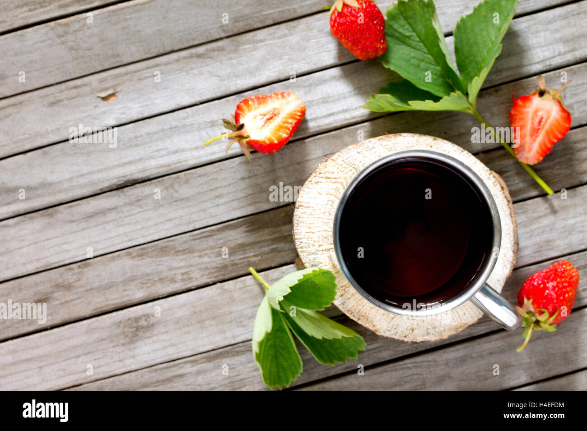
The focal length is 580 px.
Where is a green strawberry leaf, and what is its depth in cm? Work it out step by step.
Pixel: (414, 99)
Endpoints: (370, 97), (467, 102)
Size in pixels = √((467 − 370)² + (102 − 97)²) = 97 px
Actual size ≈ 5.4 cm
Distance = focal length × actual size ÷ size in pixels = 580 × 5.4 ÷ 97 = 32.3 cm
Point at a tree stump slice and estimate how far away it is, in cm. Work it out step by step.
Pixel: (323, 247)
Endpoints: (307, 179), (496, 327)
Size in pixels = √((496 − 307)² + (327 − 179)²) = 240 px
Actual size ≈ 12.8 cm
Distance = focal length × actual size ÷ size in pixels = 580 × 12.8 ÷ 240 = 30.9 cm
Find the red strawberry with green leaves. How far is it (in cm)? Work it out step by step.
Pixel: (263, 122)
Endpoints: (203, 144), (303, 104)
Size in pixels = √((303 − 203)² + (144 − 104)²) = 108 px
Actual size ≈ 6.2 cm
Distance = focal length × actual size ÷ size in pixels = 580 × 6.2 ÷ 108 = 33.3 cm
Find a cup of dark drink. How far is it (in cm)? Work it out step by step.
Pixel: (421, 237)
Endpoints: (356, 177), (519, 327)
Size in pixels = √((519 − 356)² + (327 − 177)²) = 222 px
Actual size ≈ 10.5 cm
Distance = focal length × actual size ÷ size in pixels = 580 × 10.5 ÷ 222 = 27.4 cm
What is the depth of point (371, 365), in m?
0.36
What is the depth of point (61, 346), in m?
0.36
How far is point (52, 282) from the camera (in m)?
0.36
